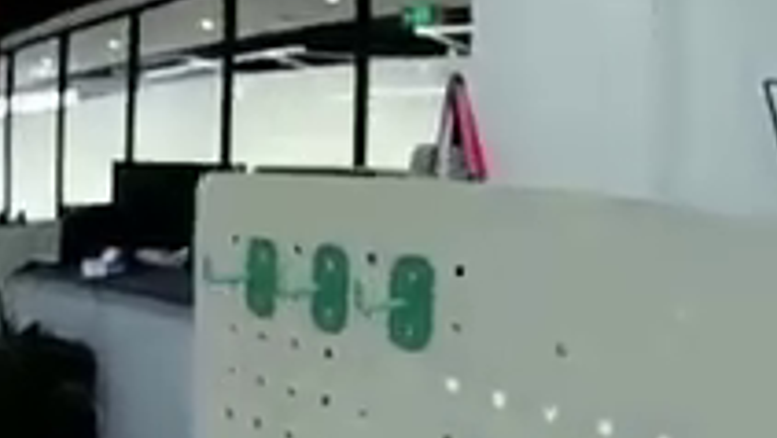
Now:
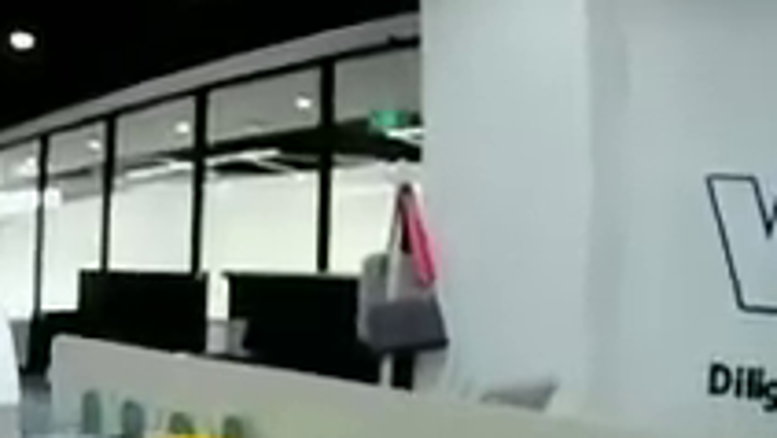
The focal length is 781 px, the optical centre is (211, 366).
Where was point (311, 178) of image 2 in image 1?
[347, 73]
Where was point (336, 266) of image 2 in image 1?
[374, 162]
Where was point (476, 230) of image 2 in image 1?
[530, 124]
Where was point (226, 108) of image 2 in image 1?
[255, 2]
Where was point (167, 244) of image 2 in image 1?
[197, 139]
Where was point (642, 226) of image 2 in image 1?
[699, 129]
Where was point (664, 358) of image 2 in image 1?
hidden
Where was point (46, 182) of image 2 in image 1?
[65, 81]
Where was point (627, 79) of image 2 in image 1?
out of view
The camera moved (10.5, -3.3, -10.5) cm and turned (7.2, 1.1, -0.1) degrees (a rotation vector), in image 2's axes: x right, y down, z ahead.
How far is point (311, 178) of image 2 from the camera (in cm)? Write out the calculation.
Match in image 1: (347, 73)
Lens distortion: too large to triangulate
Depth ≈ 421.4 cm
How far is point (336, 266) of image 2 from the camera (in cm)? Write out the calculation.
Match in image 1: (374, 162)
Lens distortion: too large to triangulate
Depth ≈ 408.9 cm
